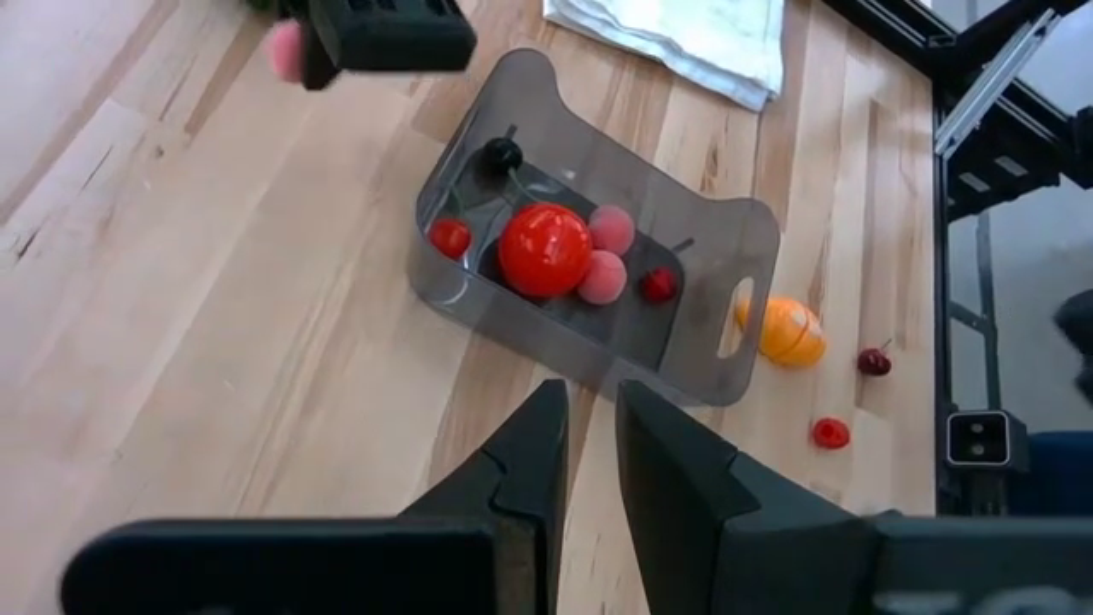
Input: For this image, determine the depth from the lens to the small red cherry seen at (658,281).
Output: 37.4 cm
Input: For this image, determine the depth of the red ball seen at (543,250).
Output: 31.5 cm
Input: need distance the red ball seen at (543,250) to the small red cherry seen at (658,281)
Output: 9.8 cm
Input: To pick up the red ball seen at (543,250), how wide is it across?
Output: 5.4 cm
